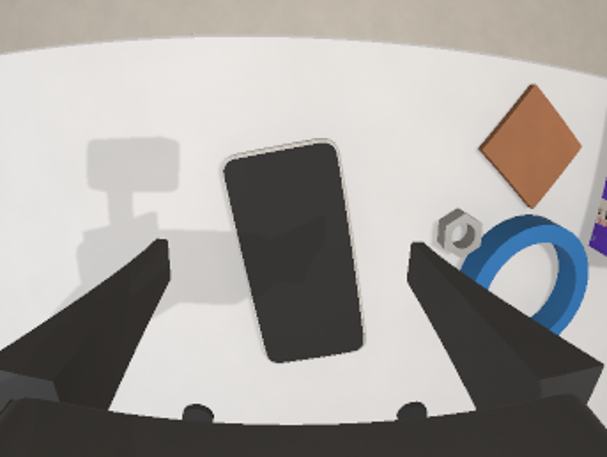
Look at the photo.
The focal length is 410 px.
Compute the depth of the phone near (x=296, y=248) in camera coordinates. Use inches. 9.9 in
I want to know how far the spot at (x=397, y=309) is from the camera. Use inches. 10.8 in
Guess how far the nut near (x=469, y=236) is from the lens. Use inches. 10.0 in
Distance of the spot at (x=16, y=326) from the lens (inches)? 10.9 in
